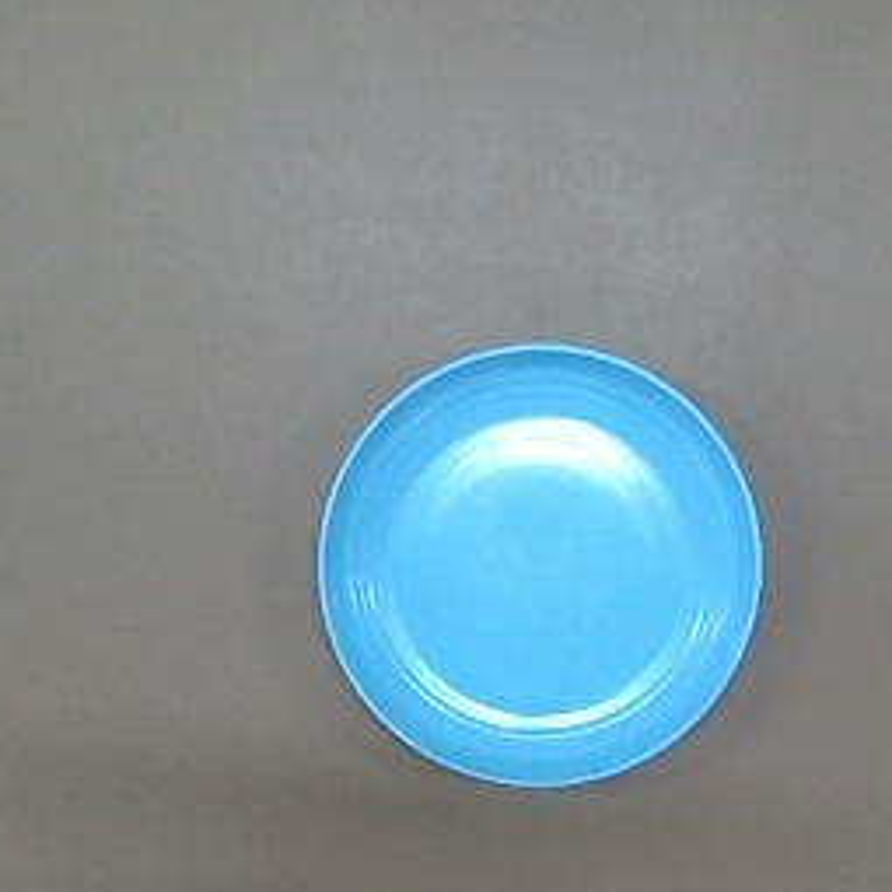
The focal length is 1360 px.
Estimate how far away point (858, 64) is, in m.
0.599
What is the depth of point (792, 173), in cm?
60.5
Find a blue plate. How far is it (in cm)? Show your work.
Location: (540, 547)
Edges: (320, 566), (760, 566)
Size in the image = 760 − 320 = 440 px
Physical size ≈ 19.6 cm
Depth = focal length × physical size / size in the image = 1360 × 19.6 / 440 = 60.6 cm
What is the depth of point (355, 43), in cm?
59.9
